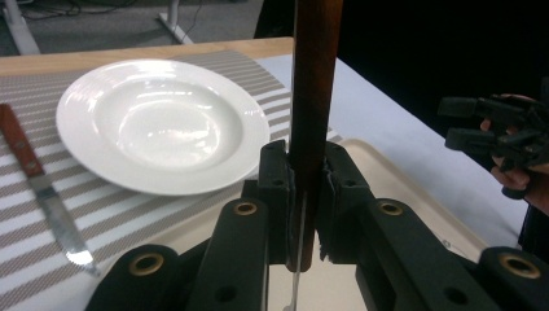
Of the brown wooden handle near x=313, y=78 and the point at x=435, y=149, nearest the camera position is the brown wooden handle near x=313, y=78.
The point at x=117, y=188 is at a depth of 26.4 cm.
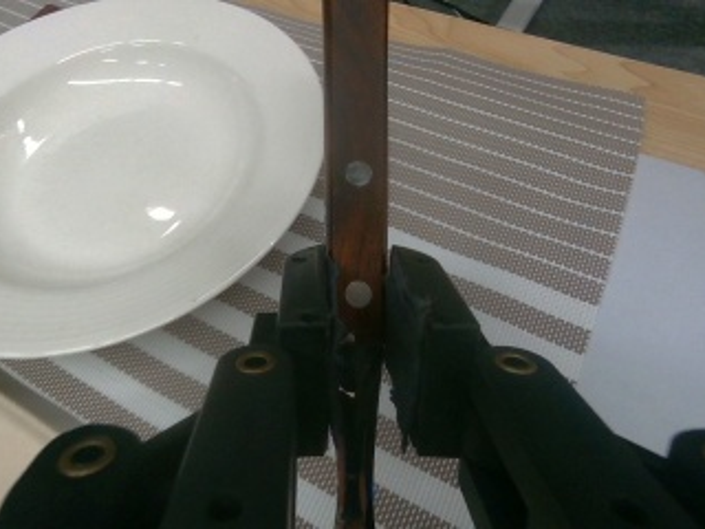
Of the brown riveted wooden handle near x=353, y=133 and the point at x=9, y=168, nearest the camera position is the brown riveted wooden handle near x=353, y=133.
The point at x=369, y=234 is at a depth of 9.0 cm.
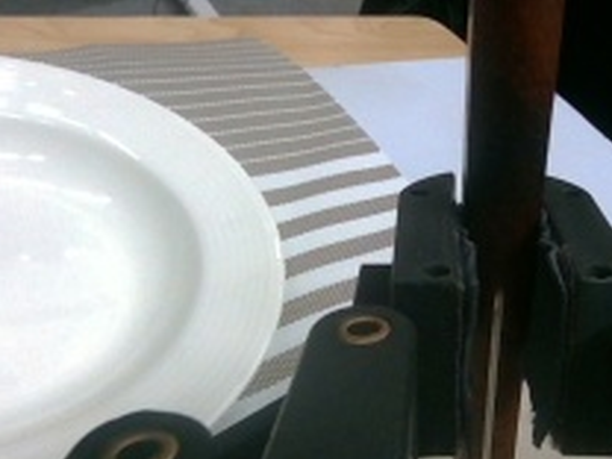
Of the point at x=269, y=7 and the brown wooden handle near x=513, y=77, nearest the camera position is the brown wooden handle near x=513, y=77.
The point at x=442, y=57 is at a depth of 56.5 cm.
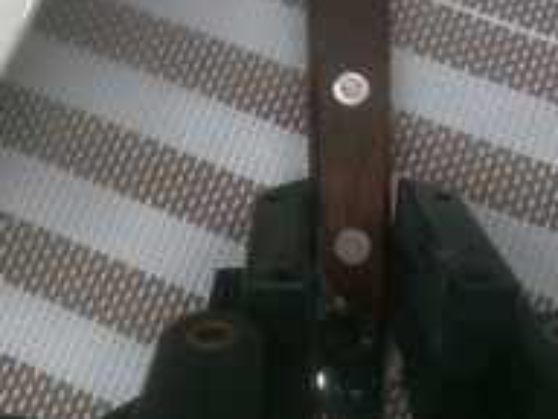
Of the point at x=24, y=77 and the riveted brown wooden handle near x=347, y=30, nearest the camera position is the riveted brown wooden handle near x=347, y=30.
The point at x=501, y=135 is at a depth of 11.4 cm.
